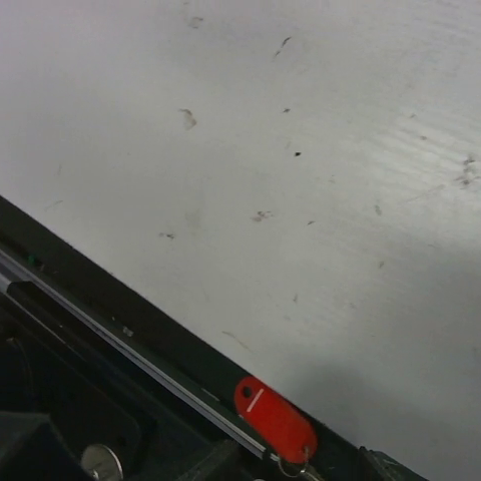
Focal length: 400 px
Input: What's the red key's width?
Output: approx. 1.7cm
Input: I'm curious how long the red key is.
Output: approx. 4.1cm
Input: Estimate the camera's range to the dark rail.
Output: approx. 19.3cm
